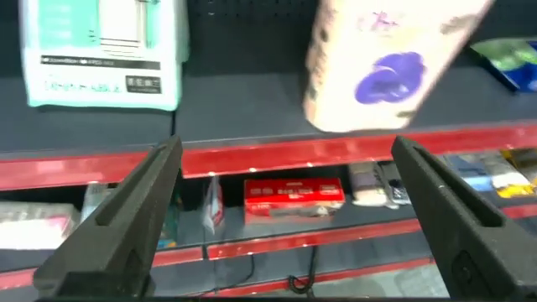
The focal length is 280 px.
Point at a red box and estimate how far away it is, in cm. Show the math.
Position in the image: (280, 200)
Edge pixels: (245, 201), (344, 198)
Span in the image = sqrt((344 - 245)**2 + (201 - 198)**2) = 99 px
True span ~ 23.6 cm
Depth = focal length * true span / span in the image = 280 * 23.6 / 99 = 66.7 cm
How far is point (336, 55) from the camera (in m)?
0.298
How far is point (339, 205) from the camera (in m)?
0.673
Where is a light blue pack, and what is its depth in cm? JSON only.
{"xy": [105, 46], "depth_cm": 33.5}
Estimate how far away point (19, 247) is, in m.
0.594
